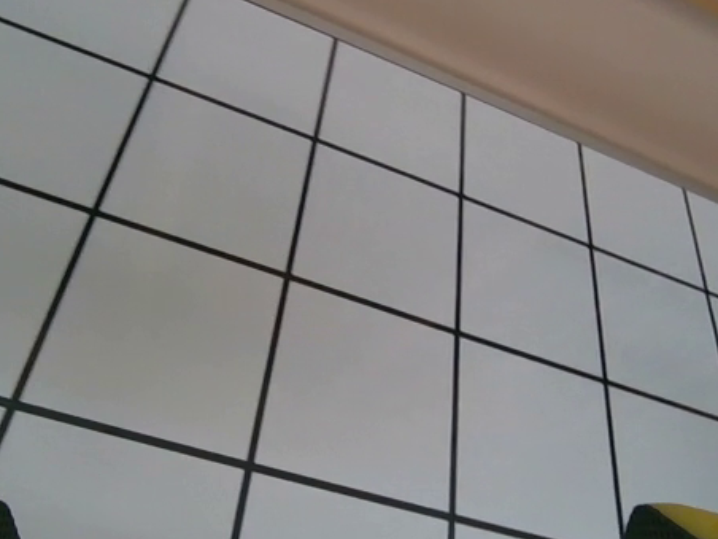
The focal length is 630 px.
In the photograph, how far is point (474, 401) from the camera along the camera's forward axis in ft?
1.087

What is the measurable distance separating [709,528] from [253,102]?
0.340m

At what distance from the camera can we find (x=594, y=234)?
443 mm

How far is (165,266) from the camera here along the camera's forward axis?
297 mm

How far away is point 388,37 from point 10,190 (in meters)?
0.287

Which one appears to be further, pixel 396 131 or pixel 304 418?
pixel 396 131

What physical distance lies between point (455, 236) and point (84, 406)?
233 millimetres

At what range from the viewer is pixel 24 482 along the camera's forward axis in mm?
226

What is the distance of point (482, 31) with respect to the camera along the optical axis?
0.467 m

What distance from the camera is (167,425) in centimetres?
25.9

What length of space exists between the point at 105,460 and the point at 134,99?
0.198 m

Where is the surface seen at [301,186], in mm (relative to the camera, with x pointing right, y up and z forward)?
(-33, 46, 357)

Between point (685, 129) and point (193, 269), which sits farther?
point (685, 129)

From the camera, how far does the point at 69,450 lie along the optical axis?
23.8cm

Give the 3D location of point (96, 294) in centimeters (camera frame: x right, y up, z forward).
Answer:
(-11.9, -1.1, 27.5)

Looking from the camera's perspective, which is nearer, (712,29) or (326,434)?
(326,434)

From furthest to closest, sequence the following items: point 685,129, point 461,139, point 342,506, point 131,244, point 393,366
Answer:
point 685,129
point 461,139
point 393,366
point 131,244
point 342,506

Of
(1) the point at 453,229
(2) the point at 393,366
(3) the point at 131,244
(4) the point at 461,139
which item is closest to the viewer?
(3) the point at 131,244

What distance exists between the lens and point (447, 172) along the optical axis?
41.3 centimetres

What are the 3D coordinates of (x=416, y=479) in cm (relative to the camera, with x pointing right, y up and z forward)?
(2.7, -9.9, 29.5)

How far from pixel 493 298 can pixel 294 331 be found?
0.423 ft

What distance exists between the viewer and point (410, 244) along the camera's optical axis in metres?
0.369

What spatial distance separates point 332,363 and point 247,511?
0.083 m
